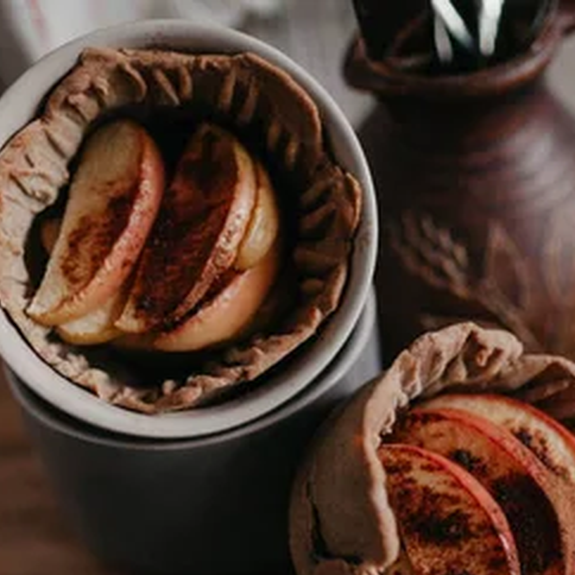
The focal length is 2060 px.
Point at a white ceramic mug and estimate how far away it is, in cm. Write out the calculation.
Location: (77, 395)
Edge pixels: (15, 81), (295, 395)
Size in the image = sqrt((295 - 15)^2 + (395 - 81)^2) = 421 px
True size ≈ 9.3 cm
Distance from the camera = focal length * true size / size in the image = 2060 * 9.3 / 421 = 45.5 cm
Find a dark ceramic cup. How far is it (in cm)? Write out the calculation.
Location: (193, 478)
Edge pixels: (65, 512), (378, 369)
Size in the image = sqrt((378 - 65)^2 + (512 - 369)^2) = 344 px
True size ≈ 8.0 cm
Distance from the camera = focal length * true size / size in the image = 2060 * 8.0 / 344 = 47.9 cm
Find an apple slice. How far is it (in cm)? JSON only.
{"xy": [514, 497], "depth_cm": 45.5}
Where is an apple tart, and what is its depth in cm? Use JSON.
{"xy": [169, 224], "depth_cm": 46.1}
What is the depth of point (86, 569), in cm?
52.3
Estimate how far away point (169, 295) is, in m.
0.454
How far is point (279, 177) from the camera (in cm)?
47.0
